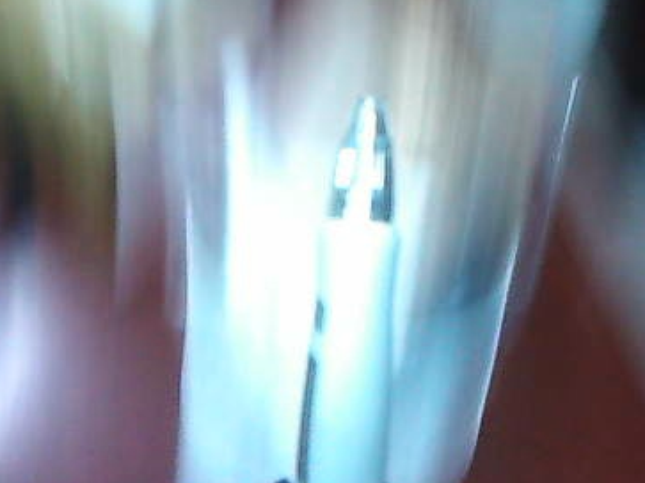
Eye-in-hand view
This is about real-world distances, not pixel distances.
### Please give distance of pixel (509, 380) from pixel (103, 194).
0.186m

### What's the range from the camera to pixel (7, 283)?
0.334m

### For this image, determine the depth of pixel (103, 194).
0.349m

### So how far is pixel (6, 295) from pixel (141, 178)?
0.068m

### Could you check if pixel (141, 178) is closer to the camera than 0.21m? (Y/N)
N

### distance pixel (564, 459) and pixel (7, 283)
0.229m

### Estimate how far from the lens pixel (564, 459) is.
0.317m

